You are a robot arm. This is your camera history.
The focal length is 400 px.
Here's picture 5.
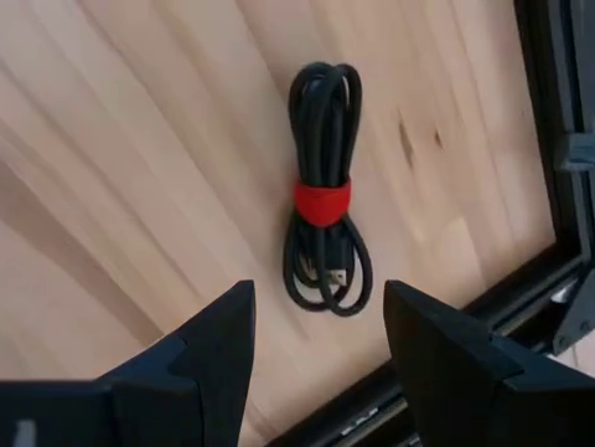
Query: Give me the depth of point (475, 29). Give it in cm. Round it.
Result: 22
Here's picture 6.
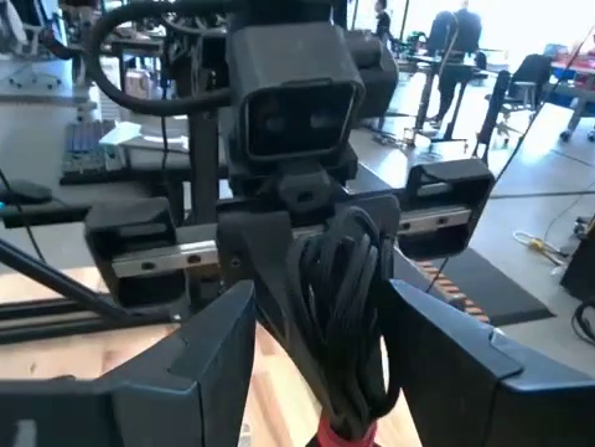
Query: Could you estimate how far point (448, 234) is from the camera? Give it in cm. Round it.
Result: 22
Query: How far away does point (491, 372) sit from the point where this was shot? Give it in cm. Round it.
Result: 6
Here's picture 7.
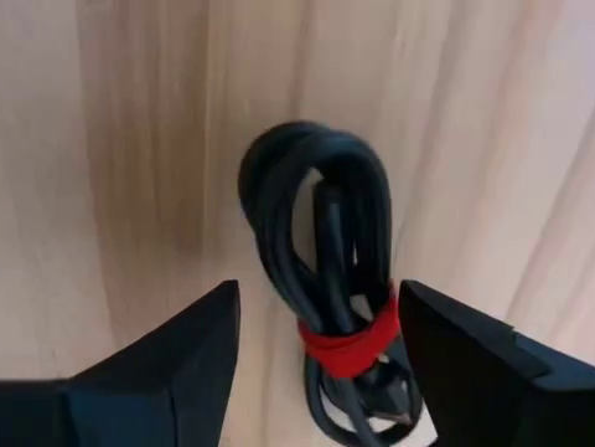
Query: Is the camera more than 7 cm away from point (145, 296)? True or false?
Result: true
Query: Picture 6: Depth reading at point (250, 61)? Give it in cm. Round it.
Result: 16
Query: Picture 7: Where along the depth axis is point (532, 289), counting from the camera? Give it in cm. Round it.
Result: 16
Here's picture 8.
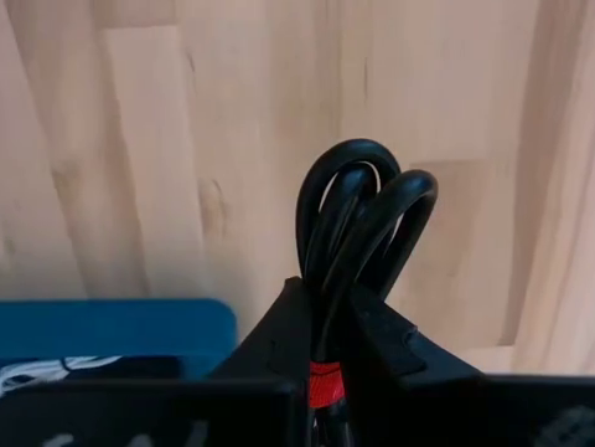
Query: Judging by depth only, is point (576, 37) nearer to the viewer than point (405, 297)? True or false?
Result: true
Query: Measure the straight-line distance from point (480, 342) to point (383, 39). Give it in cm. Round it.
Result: 23
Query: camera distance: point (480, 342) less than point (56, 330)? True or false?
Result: false
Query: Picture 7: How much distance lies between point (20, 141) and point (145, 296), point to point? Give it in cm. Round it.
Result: 5
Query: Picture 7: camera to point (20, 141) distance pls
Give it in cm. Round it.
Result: 9
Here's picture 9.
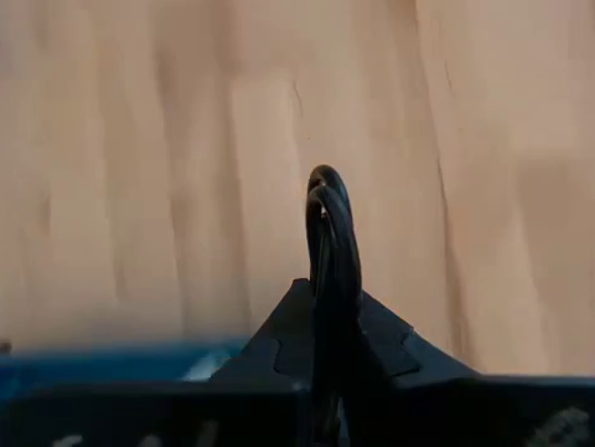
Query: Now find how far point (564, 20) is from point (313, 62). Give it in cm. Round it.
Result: 17
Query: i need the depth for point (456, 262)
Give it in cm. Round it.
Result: 26
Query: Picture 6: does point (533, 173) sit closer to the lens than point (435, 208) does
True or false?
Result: false
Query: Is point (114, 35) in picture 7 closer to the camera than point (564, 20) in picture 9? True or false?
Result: true
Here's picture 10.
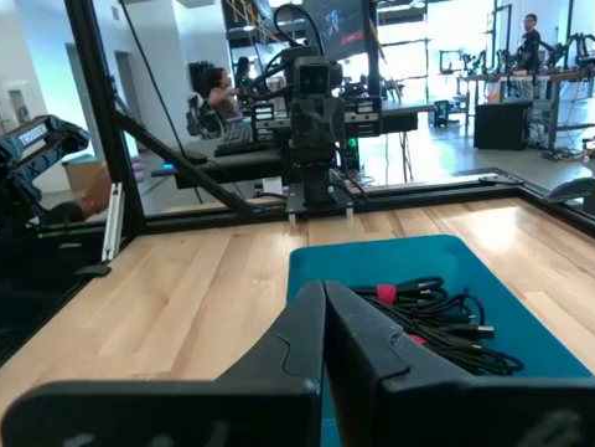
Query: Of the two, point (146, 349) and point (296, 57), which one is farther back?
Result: point (296, 57)
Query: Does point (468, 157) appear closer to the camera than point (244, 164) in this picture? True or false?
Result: false
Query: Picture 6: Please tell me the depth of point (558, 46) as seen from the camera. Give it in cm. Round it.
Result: 461
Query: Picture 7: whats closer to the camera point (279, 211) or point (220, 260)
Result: point (279, 211)
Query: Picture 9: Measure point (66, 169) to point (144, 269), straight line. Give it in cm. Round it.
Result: 9
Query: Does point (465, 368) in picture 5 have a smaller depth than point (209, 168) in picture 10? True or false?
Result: true
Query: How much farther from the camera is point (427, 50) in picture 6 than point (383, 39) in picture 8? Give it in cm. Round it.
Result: 448
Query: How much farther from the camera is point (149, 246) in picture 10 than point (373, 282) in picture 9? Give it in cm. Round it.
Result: 45
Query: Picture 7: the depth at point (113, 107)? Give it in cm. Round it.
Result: 9
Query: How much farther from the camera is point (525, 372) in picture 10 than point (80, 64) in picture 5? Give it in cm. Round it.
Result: 14
